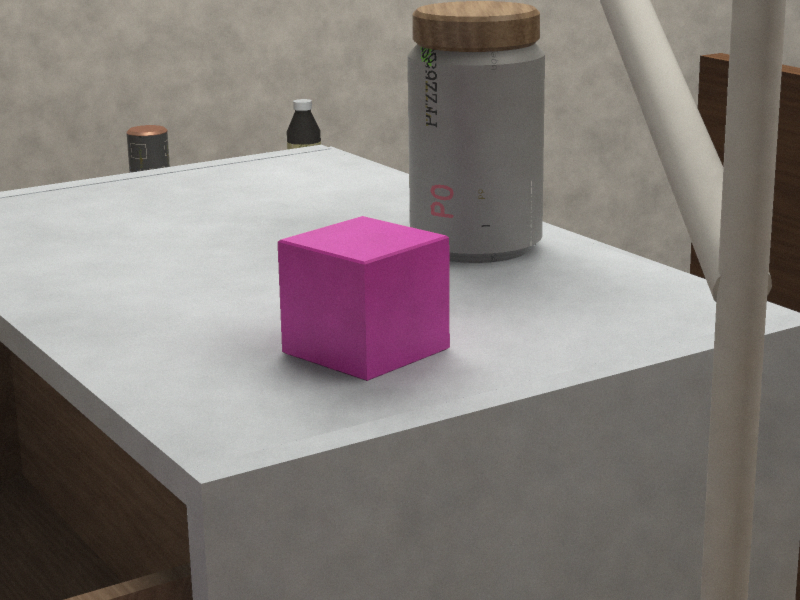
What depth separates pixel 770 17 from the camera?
0.320 meters

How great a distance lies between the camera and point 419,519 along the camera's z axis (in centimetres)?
50.7

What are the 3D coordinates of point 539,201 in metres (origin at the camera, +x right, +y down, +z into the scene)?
(0.063, -0.044, 0.677)

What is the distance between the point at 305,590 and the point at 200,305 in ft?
0.557

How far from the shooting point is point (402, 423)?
1.637ft

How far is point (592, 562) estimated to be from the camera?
0.557 meters

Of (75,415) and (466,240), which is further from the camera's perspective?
(75,415)

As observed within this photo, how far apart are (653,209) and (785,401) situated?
2926 millimetres

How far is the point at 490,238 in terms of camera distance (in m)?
0.663

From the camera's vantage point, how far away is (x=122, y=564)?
0.709 meters

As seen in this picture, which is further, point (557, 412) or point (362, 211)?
point (362, 211)

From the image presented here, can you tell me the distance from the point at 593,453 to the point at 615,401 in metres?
0.020

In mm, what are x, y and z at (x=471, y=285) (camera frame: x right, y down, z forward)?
(31, -6, 642)

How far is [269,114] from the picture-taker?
324.6 cm

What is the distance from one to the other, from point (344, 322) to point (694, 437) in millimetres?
142

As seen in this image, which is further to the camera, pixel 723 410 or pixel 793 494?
pixel 793 494

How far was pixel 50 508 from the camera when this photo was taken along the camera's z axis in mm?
789
